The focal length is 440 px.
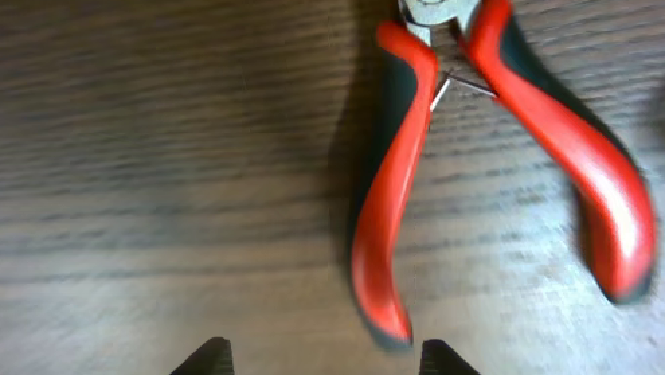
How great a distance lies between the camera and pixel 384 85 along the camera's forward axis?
89 millimetres

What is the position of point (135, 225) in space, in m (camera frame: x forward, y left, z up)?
(0.115, 0.053, -0.010)

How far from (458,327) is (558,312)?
0.027 meters

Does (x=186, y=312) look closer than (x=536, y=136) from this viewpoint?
No

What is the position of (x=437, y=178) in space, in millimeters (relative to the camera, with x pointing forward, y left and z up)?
(103, -25, 2)

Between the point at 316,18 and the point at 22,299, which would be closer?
the point at 316,18

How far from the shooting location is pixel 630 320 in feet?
0.392

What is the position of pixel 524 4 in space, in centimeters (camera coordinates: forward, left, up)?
(8.6, -3.7, 3.5)

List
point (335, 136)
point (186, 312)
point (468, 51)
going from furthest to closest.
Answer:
1. point (186, 312)
2. point (335, 136)
3. point (468, 51)

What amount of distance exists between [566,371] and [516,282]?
0.040 m

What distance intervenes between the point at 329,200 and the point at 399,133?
0.028 metres

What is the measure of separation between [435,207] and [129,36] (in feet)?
0.259

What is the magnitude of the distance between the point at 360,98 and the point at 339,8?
0.062 feet

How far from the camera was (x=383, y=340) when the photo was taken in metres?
0.118

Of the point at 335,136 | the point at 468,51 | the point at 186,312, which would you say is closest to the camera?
the point at 468,51

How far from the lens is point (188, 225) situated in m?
0.114

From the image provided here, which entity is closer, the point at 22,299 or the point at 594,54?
the point at 594,54

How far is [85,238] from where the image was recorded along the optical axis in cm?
11.8

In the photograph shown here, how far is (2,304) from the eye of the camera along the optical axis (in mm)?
132

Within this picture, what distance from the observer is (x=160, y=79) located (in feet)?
0.316

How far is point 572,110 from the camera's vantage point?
8.6cm

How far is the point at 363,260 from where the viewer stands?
0.101 meters
